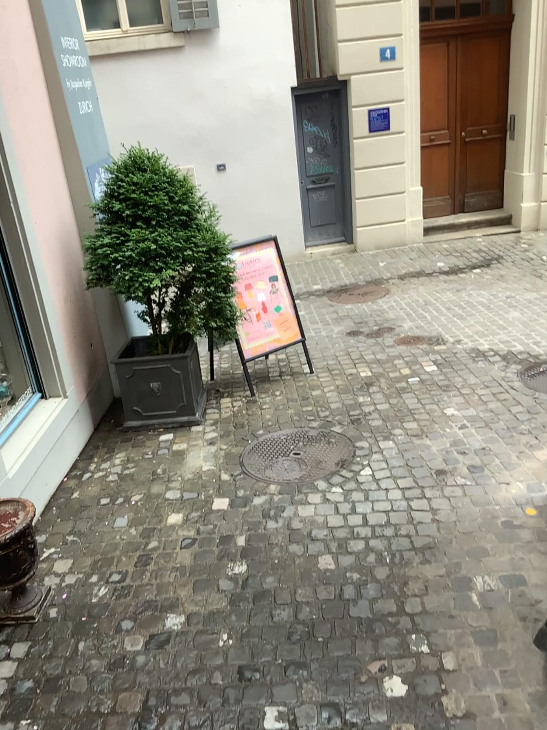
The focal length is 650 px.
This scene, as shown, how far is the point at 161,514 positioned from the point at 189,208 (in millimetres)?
2011

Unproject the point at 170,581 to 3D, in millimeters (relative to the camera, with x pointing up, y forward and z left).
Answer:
(-1012, 3065, 481)

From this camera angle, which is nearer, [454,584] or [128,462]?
[454,584]

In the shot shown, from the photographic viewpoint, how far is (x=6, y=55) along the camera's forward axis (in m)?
3.84

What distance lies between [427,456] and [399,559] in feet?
3.06

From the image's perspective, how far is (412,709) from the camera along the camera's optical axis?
234 cm

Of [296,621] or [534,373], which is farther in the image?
[534,373]

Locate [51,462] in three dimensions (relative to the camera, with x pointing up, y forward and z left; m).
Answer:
(-0.57, 3.84, 1.31)

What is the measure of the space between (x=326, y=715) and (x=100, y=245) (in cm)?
314

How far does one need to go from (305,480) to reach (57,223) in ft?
7.53

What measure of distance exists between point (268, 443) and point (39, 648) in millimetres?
1856

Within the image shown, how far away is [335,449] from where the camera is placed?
403 centimetres

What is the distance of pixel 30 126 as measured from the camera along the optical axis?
4015mm

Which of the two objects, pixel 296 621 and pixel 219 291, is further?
pixel 219 291

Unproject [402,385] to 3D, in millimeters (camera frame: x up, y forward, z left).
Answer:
(-151, 4773, -946)

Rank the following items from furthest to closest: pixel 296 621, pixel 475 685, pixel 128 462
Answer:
pixel 128 462 → pixel 296 621 → pixel 475 685

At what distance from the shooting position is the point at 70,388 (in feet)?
13.7

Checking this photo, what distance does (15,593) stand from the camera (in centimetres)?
293

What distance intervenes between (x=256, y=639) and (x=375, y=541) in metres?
0.78

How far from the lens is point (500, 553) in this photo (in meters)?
2.99

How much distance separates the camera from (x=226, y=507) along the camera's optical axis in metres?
3.56

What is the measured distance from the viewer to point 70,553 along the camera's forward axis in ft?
10.9

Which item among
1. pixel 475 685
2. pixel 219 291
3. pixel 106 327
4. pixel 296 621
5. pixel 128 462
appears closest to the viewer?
pixel 475 685
